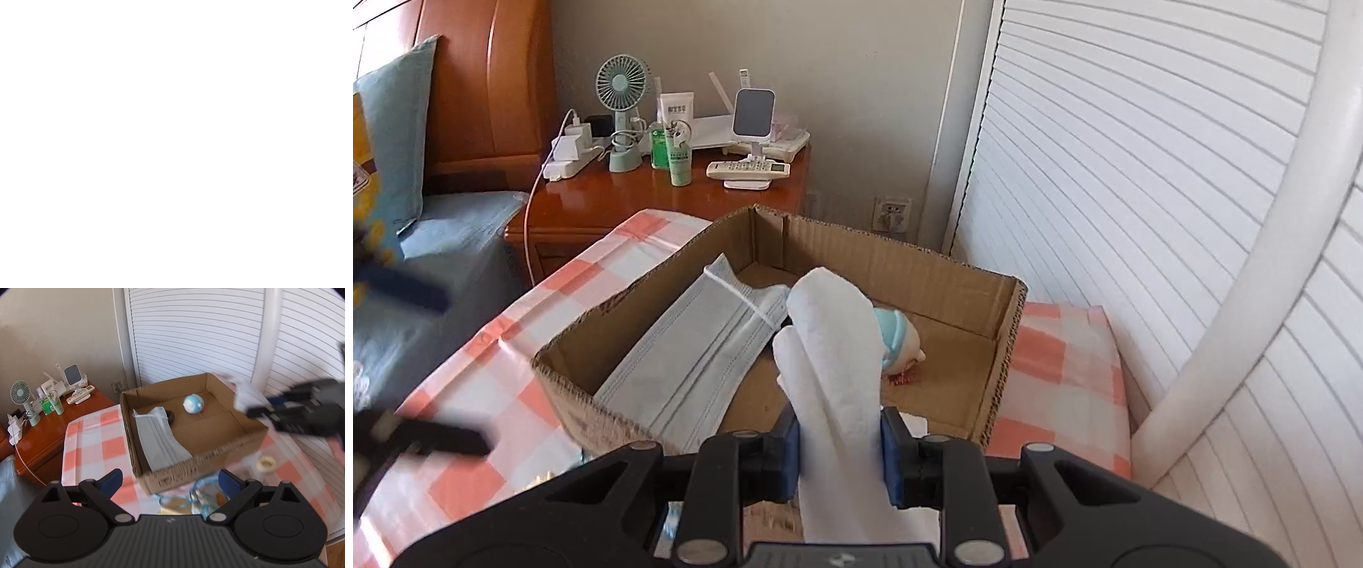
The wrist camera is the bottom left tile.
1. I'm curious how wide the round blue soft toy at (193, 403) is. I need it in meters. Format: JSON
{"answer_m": 0.049}
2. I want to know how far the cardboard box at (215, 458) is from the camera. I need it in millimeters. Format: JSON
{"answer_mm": 256}
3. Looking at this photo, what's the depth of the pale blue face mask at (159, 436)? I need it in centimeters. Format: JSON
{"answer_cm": 33.0}
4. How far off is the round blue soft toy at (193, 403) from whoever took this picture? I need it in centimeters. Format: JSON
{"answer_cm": 36.9}
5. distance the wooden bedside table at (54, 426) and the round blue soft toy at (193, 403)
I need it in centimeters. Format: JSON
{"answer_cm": 52.8}
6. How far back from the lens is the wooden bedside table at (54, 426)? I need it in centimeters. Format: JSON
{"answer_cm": 50.7}
